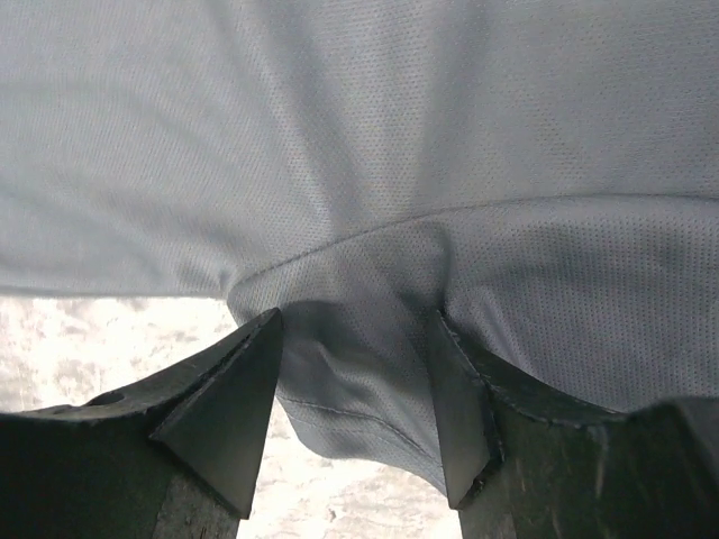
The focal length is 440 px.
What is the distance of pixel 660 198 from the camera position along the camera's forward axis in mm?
120

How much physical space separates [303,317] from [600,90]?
117 mm

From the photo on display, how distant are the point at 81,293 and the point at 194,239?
7.2 cm

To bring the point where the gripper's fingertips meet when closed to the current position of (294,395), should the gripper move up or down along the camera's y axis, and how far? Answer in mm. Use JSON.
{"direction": "down", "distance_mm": 33}

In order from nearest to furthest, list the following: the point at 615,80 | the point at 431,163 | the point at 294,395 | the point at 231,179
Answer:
the point at 615,80
the point at 431,163
the point at 231,179
the point at 294,395

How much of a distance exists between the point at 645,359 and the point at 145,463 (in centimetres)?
13.9

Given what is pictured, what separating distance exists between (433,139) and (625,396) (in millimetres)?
103

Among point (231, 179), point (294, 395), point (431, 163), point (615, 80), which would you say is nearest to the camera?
point (615, 80)

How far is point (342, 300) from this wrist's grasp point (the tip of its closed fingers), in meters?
0.010

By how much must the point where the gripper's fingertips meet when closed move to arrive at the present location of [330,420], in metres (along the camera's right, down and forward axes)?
(-0.010, 0.042, 0.027)

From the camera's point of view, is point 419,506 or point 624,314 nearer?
point 624,314

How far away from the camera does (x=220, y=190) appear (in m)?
0.155

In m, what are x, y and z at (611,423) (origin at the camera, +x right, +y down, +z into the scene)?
(0.022, 0.014, 0.040)

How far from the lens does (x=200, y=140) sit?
15.0cm

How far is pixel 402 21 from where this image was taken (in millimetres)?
119

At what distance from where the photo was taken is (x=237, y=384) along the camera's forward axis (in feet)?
0.331

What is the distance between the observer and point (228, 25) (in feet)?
0.435

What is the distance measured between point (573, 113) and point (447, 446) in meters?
0.093

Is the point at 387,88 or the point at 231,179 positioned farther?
the point at 231,179

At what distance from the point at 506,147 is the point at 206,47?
3.83 inches

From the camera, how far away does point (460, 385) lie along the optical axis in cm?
9.5

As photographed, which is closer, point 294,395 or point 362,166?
point 362,166

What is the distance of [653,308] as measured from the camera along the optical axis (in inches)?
5.12

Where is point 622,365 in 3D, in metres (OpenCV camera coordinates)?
(0.080, 0.031, 0.139)

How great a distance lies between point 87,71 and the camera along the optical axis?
0.499 feet

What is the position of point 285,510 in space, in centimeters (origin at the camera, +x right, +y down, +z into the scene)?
(-4.0, 11.7, 21.2)

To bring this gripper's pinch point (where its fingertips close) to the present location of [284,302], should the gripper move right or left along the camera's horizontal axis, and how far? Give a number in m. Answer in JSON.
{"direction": "left", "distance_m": 0.025}
